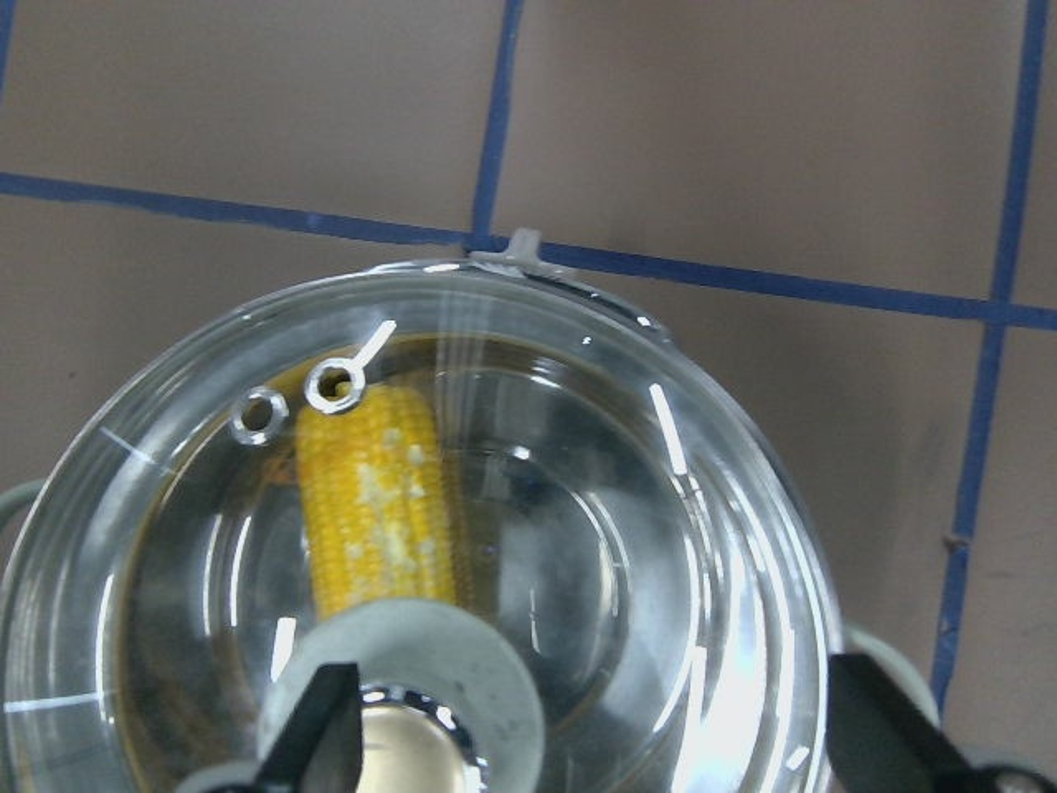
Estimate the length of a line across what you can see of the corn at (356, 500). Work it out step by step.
Physical size ~ 4.9 cm
Edges: (303, 507), (442, 489)
Size in the image = sqrt((442 - 303)**2 + (507 - 489)**2) = 140 px
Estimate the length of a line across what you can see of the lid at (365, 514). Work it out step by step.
Physical size ~ 22.1 cm
Edges: (32, 514), (801, 514)
Size in the image = 801 - 32 = 769 px
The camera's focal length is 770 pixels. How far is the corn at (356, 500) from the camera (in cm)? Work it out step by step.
Depth = focal length * physical size / size in the image = 770 * 4.9 / 140 = 27.0 cm
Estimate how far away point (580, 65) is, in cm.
35.5
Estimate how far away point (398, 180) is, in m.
0.358
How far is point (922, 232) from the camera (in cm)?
34.9
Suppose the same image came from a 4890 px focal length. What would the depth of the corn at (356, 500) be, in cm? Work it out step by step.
Depth = focal length * physical size / size in the image = 4890 * 4.9 / 140 = 171.2 cm
